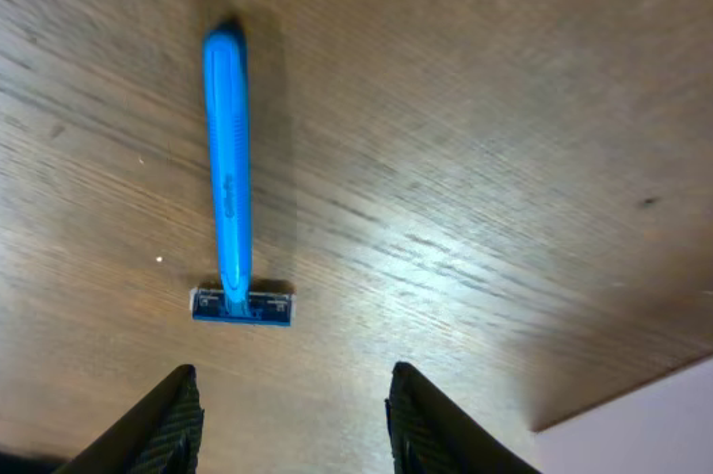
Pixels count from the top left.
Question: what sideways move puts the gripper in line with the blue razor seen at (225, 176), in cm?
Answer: 2.1 left

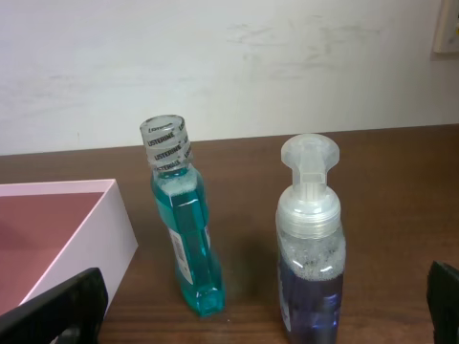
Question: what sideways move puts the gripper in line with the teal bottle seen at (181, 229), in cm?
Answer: 5.4 left

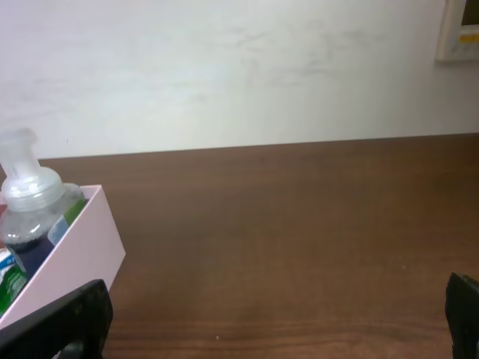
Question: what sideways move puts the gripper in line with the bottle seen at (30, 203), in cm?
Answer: 19.0 left

